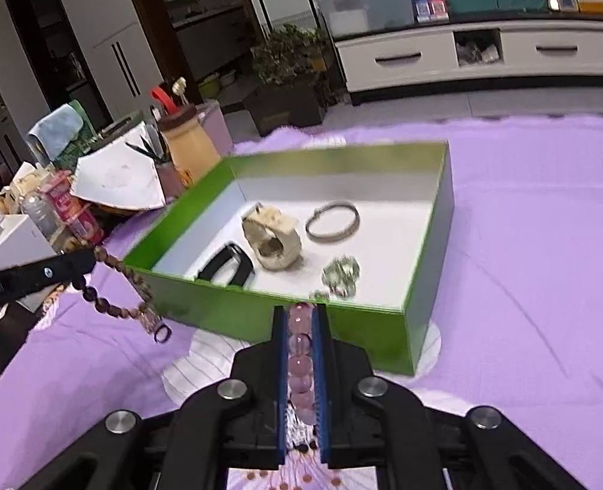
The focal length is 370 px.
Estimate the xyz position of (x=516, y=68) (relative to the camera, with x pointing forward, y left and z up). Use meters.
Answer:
(1.427, -1.062, 0.850)

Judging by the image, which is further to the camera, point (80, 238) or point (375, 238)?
point (80, 238)

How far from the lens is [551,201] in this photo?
0.314 meters

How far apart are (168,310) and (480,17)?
6.202ft

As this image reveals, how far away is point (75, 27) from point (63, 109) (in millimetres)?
2700

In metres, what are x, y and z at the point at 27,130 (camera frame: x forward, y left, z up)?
(2.756, 2.717, 1.082)

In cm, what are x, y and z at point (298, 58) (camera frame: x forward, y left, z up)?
(187.7, 1.7, 104.5)

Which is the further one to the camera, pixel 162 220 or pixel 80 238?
pixel 80 238

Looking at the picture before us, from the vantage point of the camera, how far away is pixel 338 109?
192.3 centimetres

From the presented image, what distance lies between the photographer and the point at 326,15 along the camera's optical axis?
62.48 inches

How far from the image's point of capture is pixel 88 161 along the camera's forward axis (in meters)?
0.576

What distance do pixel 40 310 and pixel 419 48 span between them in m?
1.802

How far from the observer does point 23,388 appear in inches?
12.87

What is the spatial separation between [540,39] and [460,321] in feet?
5.804

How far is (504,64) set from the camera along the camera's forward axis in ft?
4.726

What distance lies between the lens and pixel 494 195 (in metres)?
0.351

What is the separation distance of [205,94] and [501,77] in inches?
98.08

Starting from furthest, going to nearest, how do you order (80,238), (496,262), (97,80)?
(97,80)
(80,238)
(496,262)

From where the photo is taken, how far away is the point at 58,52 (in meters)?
3.019

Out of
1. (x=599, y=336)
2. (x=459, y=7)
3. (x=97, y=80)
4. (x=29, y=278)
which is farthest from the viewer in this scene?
(x=97, y=80)

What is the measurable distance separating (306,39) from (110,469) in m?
2.111

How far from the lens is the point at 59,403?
300 millimetres

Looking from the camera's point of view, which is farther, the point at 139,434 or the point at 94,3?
the point at 94,3
